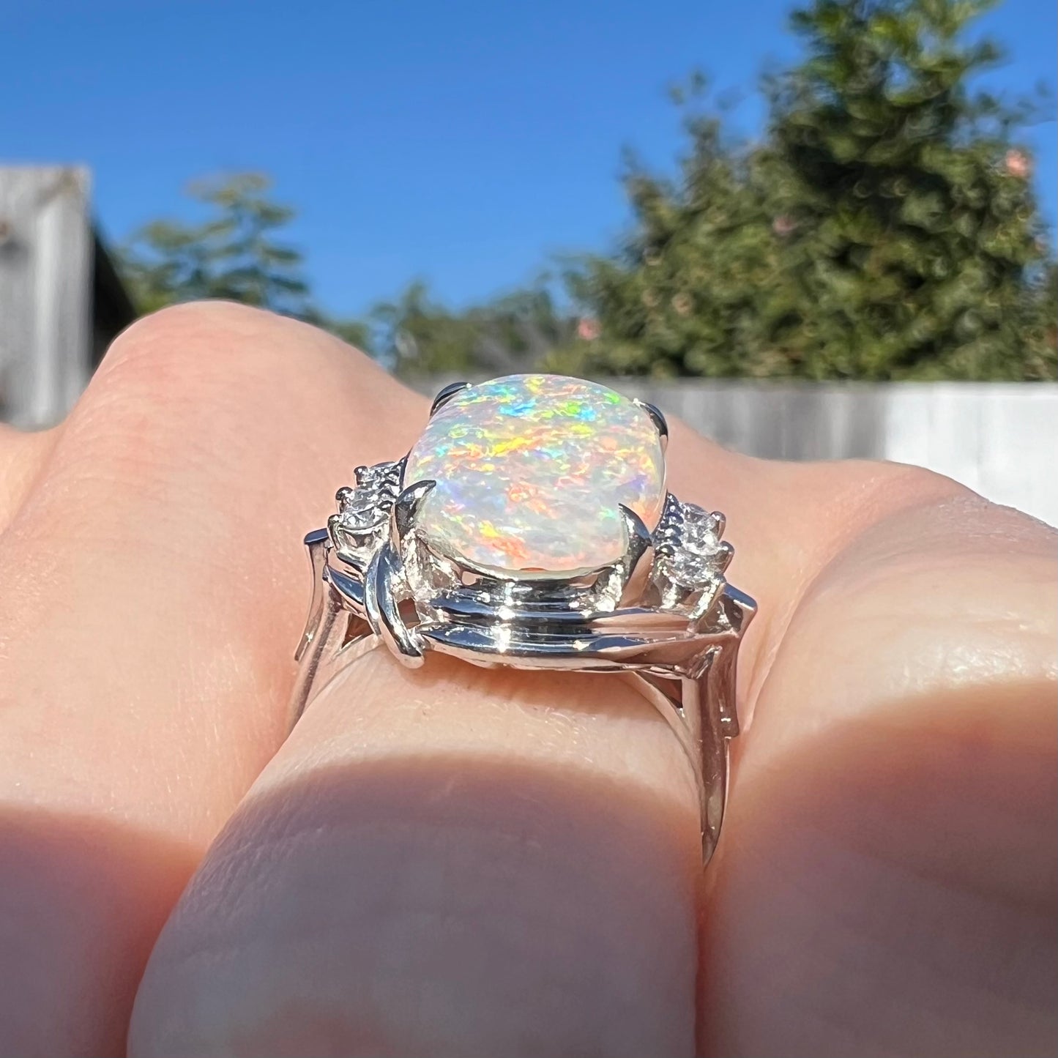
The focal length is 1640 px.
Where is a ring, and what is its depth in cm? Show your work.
Location: (537, 561)
Endpoints: (337, 493), (744, 629)
Apparent size = √((744 - 337)² + (629 - 493)²) = 429 px
True size ≈ 1.8 cm
Depth = focal length · true size / apparent size = 1640 · 1.8 / 429 = 6.9 cm
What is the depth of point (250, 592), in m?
0.079
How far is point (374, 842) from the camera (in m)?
0.058
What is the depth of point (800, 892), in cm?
5.8
